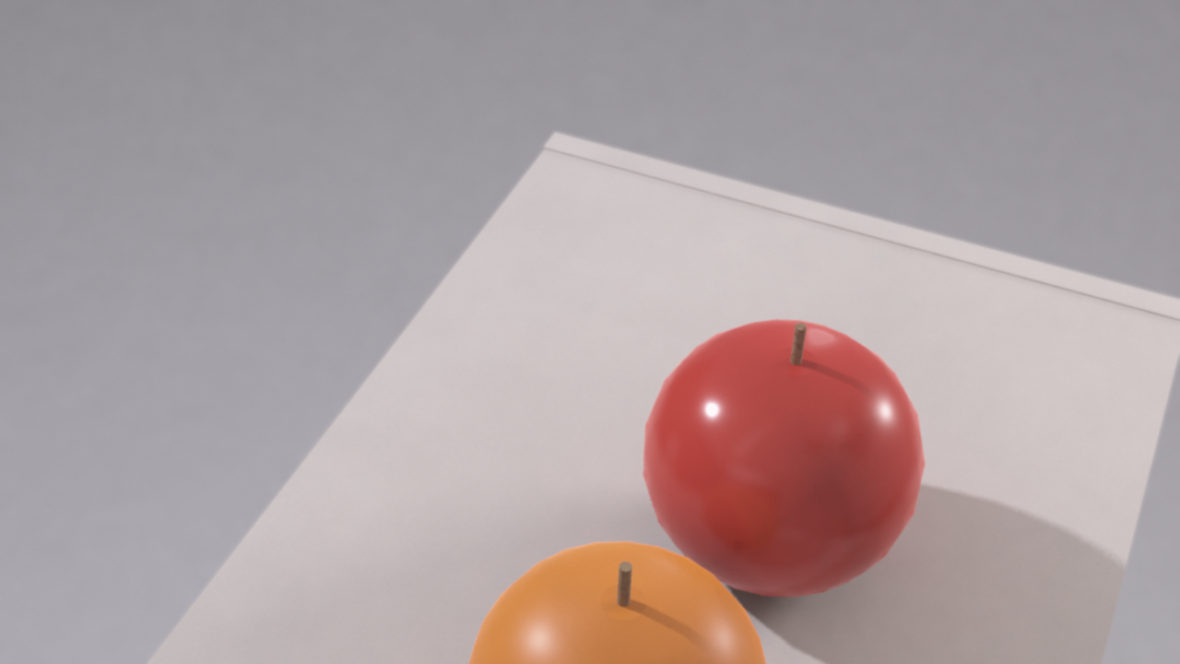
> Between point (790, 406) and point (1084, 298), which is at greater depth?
The more distant is point (1084, 298).
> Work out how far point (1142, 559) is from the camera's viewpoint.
The camera is 199.5 cm from point (1142, 559).
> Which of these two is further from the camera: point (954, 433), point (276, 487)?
Probably point (276, 487).
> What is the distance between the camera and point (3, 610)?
Around 189.3 cm.
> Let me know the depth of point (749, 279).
About 49.4 cm.
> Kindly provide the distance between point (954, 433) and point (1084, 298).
roughly 7.2 cm
